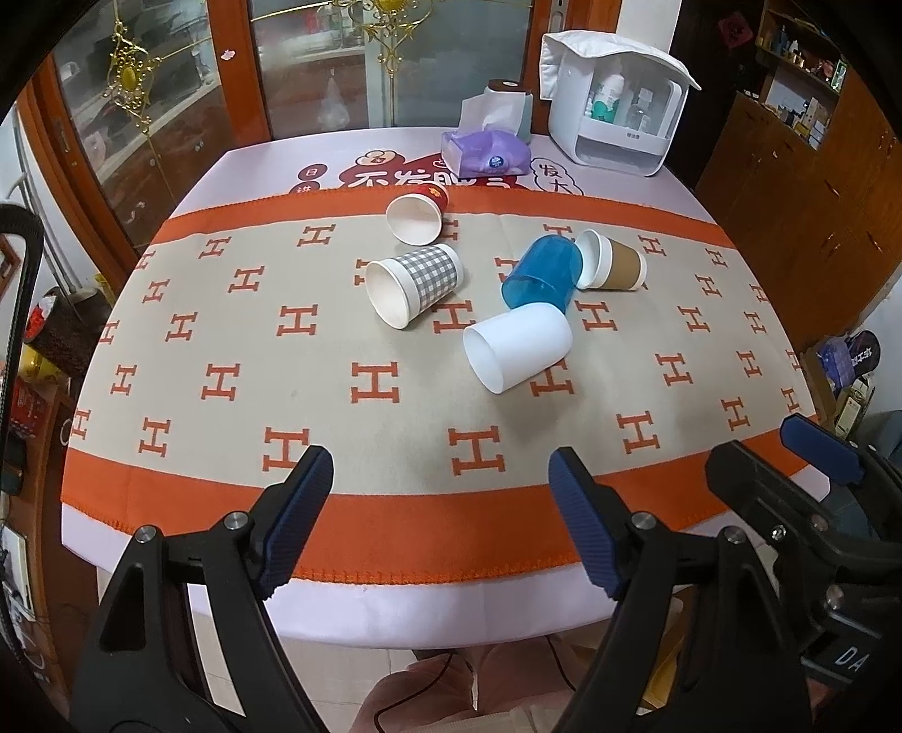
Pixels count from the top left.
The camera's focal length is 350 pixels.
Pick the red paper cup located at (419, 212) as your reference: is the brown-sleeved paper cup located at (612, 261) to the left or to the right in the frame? right
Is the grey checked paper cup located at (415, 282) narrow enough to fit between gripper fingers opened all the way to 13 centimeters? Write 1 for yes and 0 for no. 1
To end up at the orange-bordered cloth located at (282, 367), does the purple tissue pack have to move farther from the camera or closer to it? closer
